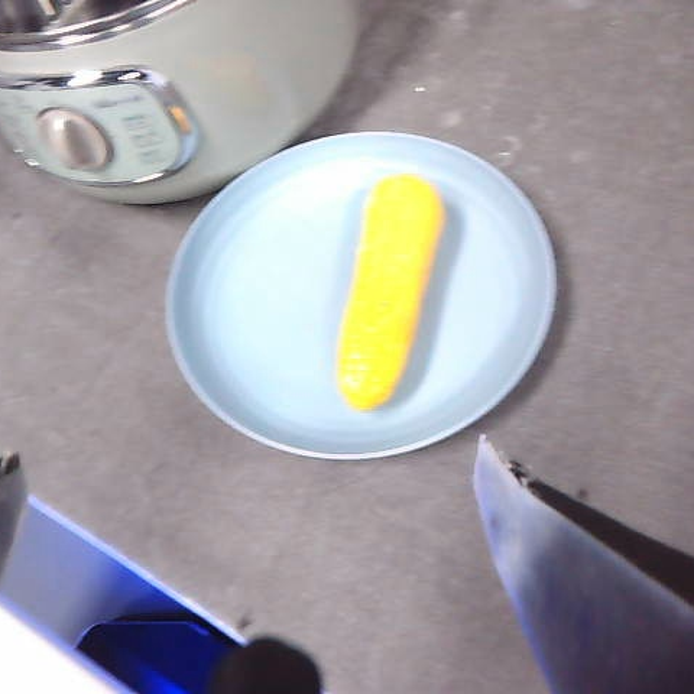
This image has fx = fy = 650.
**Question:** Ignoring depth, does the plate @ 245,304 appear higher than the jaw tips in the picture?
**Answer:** yes

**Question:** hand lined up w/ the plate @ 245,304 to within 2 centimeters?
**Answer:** no

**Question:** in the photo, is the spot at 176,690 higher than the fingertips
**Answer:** no

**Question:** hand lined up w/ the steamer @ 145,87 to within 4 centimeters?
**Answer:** no

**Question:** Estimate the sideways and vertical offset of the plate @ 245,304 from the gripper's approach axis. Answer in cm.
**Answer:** 0.6 to the left, 4.1 down

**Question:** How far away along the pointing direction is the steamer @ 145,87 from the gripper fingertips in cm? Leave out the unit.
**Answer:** 23.4

